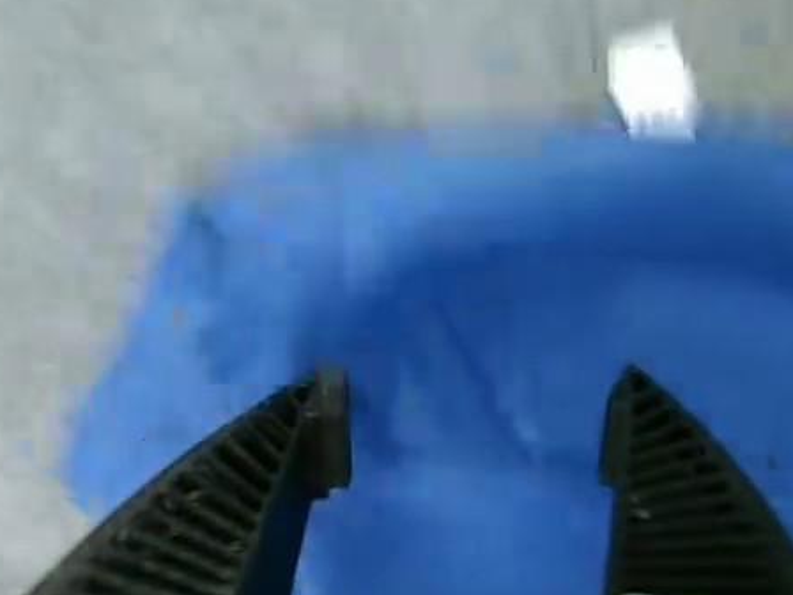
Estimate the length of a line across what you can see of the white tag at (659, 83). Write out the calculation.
True size ≈ 1.7 cm
Opposite edges: (613, 99), (690, 73)
Size in pixels = sqrt((690 - 613)^2 + (99 - 73)^2) = 81 px
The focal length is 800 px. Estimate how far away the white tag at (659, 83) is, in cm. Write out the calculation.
Distance from the camera = focal length * true size / size in pixels = 800 * 1.7 / 81 = 16.8 cm
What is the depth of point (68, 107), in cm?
16.2
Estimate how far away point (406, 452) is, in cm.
16.3
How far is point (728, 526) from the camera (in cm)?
9.1
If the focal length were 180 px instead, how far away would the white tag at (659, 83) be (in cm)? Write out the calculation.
Distance from the camera = focal length * true size / size in pixels = 180 * 1.7 / 81 = 3.8 cm
